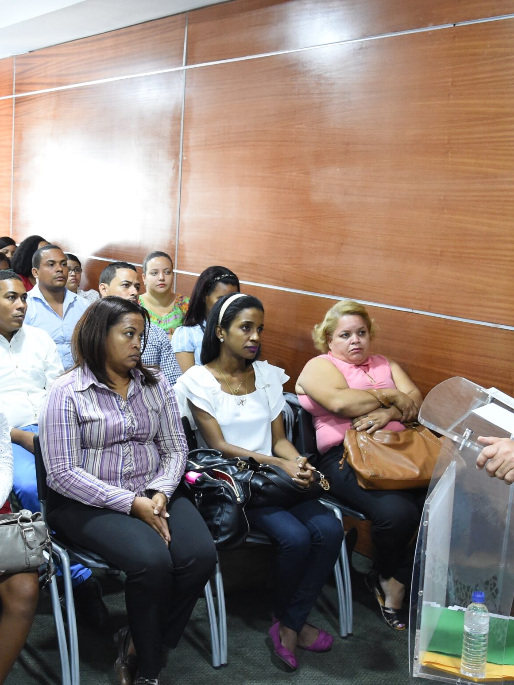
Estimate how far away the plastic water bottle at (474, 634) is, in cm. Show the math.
Edges: (479, 590), (472, 678)
Actual size ≈ 24.4 cm
Size in the image = √((479 - 472)² + (678 - 590)²) = 88 px
Focal length ≈ 850 px
Depth = focal length × actual size / size in the image = 850 × 24.4 / 88 = 235.7 cm
